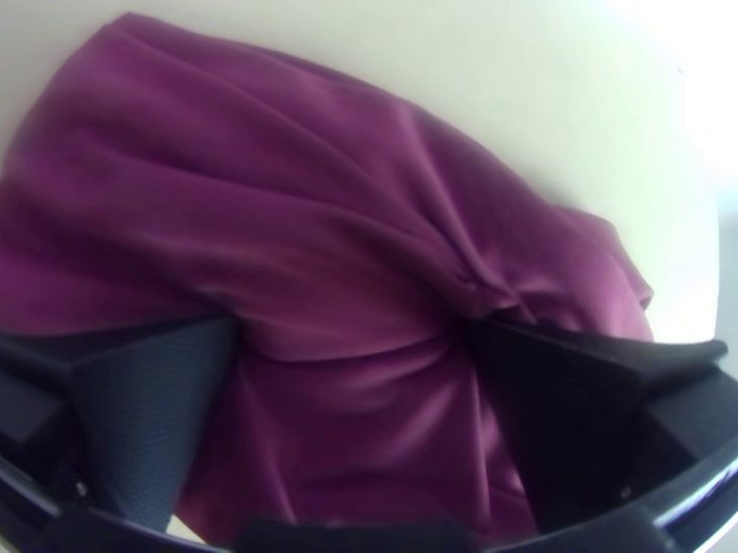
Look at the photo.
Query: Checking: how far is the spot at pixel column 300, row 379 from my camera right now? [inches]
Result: 3.8 in
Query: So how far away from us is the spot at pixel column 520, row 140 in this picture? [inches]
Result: 4.4 in
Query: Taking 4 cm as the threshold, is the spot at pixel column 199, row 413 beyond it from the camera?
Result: Yep
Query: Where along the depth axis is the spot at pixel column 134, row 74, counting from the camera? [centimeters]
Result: 8.2 cm
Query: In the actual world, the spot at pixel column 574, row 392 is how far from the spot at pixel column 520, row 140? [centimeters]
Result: 9.1 cm
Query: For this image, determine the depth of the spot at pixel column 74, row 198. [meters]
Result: 0.080 m
